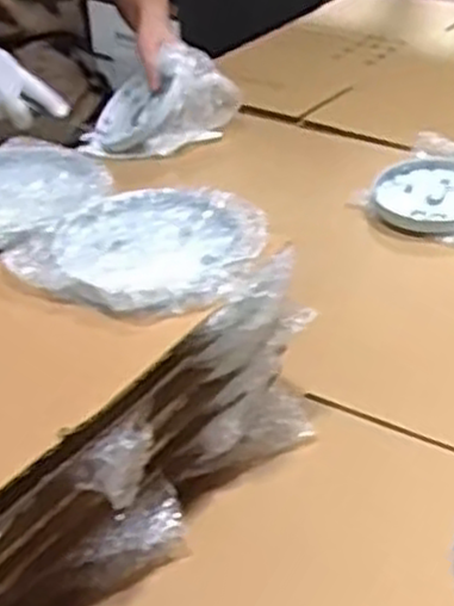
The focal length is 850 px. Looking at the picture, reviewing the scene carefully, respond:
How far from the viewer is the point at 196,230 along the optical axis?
64.5cm

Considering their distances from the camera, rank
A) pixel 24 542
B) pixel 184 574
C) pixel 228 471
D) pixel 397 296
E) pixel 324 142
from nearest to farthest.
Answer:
pixel 24 542 → pixel 184 574 → pixel 228 471 → pixel 397 296 → pixel 324 142

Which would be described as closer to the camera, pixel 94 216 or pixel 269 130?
pixel 94 216

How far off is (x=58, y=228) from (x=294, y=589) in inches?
12.34

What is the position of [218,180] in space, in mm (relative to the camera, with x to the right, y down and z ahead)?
(-9, -143, 1039)

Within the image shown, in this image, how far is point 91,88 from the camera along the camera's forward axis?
1230 mm

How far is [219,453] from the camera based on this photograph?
623mm

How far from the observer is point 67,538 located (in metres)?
0.518

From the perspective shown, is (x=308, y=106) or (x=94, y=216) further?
(x=308, y=106)

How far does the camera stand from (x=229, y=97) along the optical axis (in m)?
1.066

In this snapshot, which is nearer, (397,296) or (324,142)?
(397,296)

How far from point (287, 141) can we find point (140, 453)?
62.2 cm

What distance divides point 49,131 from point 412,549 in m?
0.750

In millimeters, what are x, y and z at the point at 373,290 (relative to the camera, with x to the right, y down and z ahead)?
(145, -12, 838)

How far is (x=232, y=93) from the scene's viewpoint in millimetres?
1067

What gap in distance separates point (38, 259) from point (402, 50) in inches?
32.74

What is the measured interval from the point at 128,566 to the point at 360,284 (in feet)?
1.302

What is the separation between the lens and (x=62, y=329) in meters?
0.615

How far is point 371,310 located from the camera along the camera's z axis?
842 mm

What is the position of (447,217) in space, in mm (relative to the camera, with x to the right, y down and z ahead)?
(233, -89, 898)

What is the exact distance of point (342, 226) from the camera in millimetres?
880

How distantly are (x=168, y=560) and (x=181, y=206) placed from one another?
263 millimetres

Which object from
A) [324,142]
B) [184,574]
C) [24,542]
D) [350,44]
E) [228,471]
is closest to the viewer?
[24,542]
